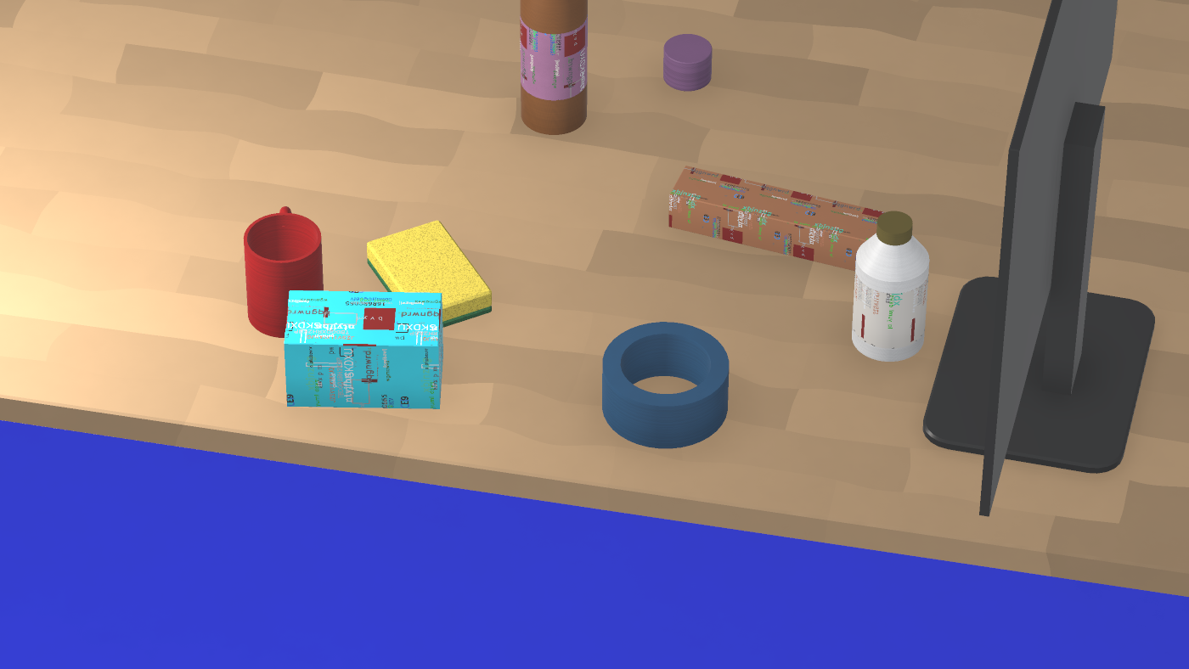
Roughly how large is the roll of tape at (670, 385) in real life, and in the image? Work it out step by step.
Real size: about 10.5 cm
Opposite edges: (602, 385), (728, 385)
Size in pixels = 728 - 602 = 126 px
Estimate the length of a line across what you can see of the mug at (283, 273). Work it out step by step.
Real size: about 9.8 cm
Opposite edges: (281, 208), (286, 322)
Size in pixels = sqrt((286 - 281)^2 + (322 - 208)^2) = 114 px
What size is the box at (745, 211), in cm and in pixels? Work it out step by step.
Real size: about 17.9 cm
Opposite edges: (669, 194), (865, 240)
Size in pixels = sqrt((865 - 669)^2 + (240 - 194)^2) = 201 px
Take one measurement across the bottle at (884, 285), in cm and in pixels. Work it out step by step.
Real size: about 6.2 cm
Opposite edges: (854, 283), (927, 288)
Size in pixels = sqrt((927 - 854)^2 + (288 - 283)^2) = 73 px
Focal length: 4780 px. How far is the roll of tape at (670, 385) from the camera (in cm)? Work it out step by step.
Distance from the camera = focal length * real size / size in pixels = 4780 * 10.5 / 126 = 398.3 cm
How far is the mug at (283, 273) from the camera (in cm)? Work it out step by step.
Distance from the camera = focal length * real size / size in pixels = 4780 * 9.8 / 114 = 410.9 cm
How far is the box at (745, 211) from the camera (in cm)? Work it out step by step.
Distance from the camera = focal length * real size / size in pixels = 4780 * 17.9 / 201 = 425.7 cm
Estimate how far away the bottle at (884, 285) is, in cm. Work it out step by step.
Distance from the camera = focal length * real size / size in pixels = 4780 * 6.2 / 73 = 406.0 cm
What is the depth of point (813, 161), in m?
4.289
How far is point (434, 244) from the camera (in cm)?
416.2
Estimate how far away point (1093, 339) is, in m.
4.095
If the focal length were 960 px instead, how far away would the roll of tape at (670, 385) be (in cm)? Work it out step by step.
Distance from the camera = focal length * real size / size in pixels = 960 * 10.5 / 126 = 80.0 cm
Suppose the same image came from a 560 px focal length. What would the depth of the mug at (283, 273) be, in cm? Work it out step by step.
Distance from the camera = focal length * real size / size in pixels = 560 * 9.8 / 114 = 48.1 cm
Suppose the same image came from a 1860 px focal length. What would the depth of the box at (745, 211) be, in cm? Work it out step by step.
Distance from the camera = focal length * real size / size in pixels = 1860 * 17.9 / 201 = 165.6 cm
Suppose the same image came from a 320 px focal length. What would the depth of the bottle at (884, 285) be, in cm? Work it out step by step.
Distance from the camera = focal length * real size / size in pixels = 320 * 6.2 / 73 = 27.2 cm
